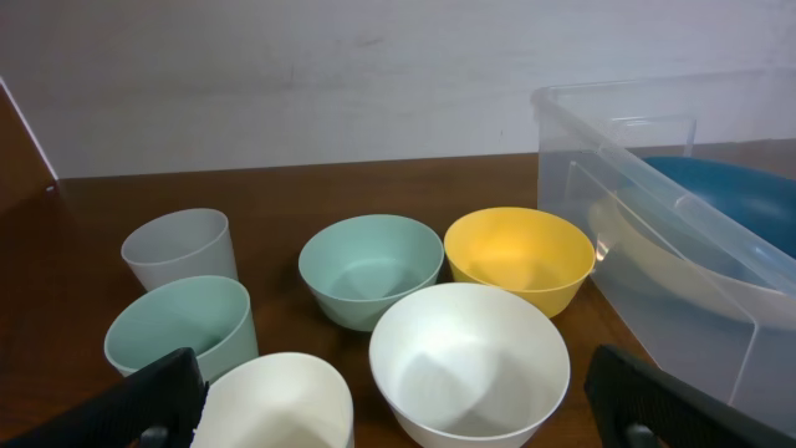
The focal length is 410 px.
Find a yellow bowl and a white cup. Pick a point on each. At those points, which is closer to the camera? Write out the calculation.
Yellow bowl: at (518, 250), depth: about 39.0 cm
White cup: at (178, 238), depth: about 33.7 cm
Compare the depths: 33.7 < 39.0
Answer: white cup
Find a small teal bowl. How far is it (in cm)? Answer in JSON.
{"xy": [371, 259], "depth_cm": 39.3}
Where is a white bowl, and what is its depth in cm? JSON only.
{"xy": [470, 359], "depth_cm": 28.2}
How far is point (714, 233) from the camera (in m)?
0.20
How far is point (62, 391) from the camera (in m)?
0.29
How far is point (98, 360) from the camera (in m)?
0.32
